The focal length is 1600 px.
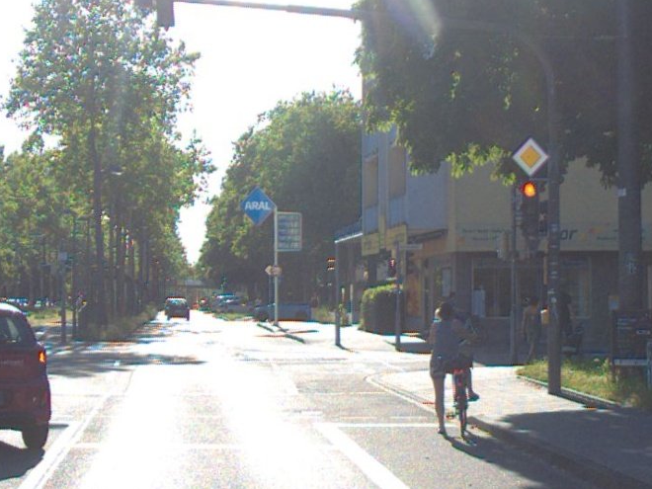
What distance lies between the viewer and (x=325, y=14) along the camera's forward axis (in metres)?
24.2

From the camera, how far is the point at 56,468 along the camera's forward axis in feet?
47.9

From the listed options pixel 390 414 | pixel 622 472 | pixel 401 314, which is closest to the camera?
pixel 622 472

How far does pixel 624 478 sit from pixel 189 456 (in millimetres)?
4549

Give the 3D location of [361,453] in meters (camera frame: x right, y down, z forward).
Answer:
(0.36, 2.06, 16.42)

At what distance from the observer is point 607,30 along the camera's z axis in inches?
1138

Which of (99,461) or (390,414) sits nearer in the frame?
(99,461)

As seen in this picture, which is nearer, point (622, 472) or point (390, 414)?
point (622, 472)

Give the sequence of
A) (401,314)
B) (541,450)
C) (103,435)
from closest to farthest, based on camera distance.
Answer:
(541,450) < (103,435) < (401,314)

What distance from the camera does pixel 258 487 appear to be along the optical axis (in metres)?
13.4

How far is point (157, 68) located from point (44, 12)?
16.2 feet

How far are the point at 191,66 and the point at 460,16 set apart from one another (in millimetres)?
39910

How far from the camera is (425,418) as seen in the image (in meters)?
21.0

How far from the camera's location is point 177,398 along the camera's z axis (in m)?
24.4

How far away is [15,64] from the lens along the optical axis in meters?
62.2

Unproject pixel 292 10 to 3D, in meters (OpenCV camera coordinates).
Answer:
(-0.50, -3.37, 24.22)

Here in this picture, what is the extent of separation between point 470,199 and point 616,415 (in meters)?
36.0

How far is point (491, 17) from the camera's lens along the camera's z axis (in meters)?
26.2

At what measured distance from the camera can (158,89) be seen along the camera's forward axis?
6385 cm

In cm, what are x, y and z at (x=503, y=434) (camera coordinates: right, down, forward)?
(208, 212, 1863)

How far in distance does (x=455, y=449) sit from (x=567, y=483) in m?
2.95

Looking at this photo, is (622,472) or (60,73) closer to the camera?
(622,472)

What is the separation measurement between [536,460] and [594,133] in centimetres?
1832
